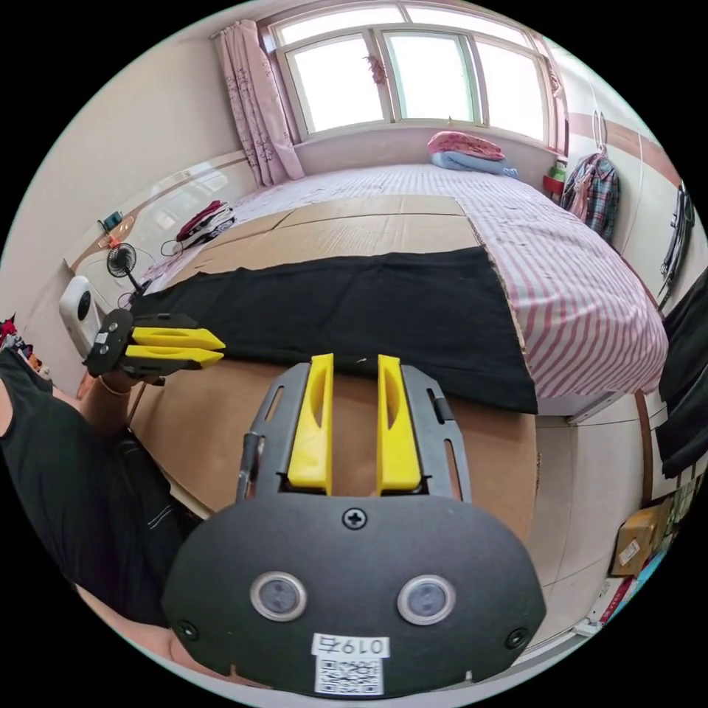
[request] Work out which of point x=417, y=205 and point x=251, y=220 is closer to the camera.
[reply] Point x=417, y=205
[request] Estimate the camera's range to point x=235, y=204.
[reply] 66.9 in
[request] am i right that point x=248, y=234 is further from camera than point x=231, y=300
Write 1 for yes and 0 for no.
[reply] 1
